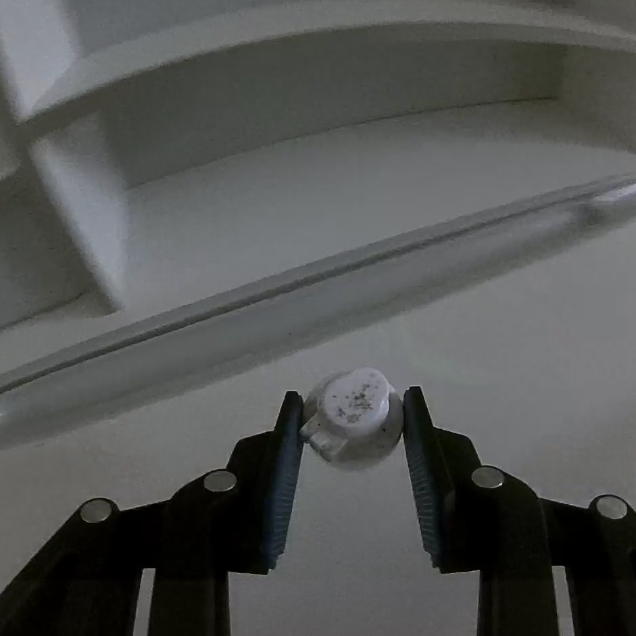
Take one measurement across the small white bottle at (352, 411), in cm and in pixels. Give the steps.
Real span ≈ 2.7 cm
Endpoints: (352, 370), (352, 468)
Apparent span = 468 − 370 = 98 px
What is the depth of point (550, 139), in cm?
33.4
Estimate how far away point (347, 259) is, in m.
0.230
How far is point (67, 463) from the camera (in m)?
0.156
